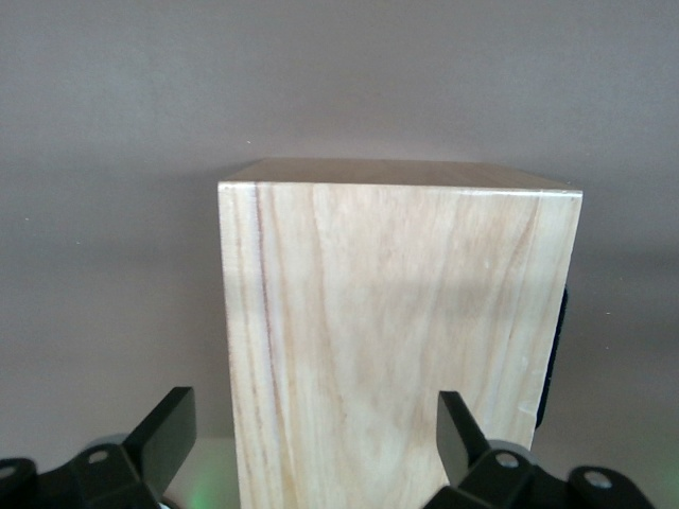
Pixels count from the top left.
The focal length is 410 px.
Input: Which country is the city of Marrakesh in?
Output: Marrakesh is in Morocco.
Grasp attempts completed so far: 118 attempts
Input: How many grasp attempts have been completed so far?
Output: 118 attempts
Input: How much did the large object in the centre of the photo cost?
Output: Can't tell from the photo
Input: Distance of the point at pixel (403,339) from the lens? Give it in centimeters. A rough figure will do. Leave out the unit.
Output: 32
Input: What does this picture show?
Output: A pale, wood-grained box or block stands against a plain grey background, with two black gripper fingers at the bottom of the view.
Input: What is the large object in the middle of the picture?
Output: A pale wooden box or block
